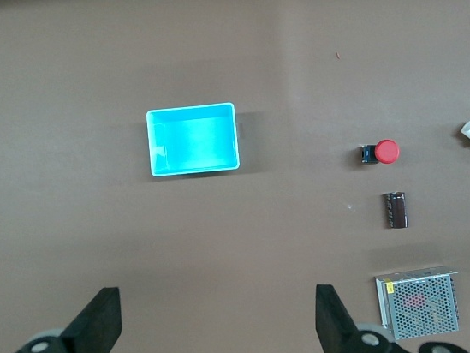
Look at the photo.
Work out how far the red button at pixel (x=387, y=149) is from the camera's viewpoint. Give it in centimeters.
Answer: 52 centimeters from the camera.
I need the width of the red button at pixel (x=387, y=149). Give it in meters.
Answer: I'd estimate 0.04 meters.
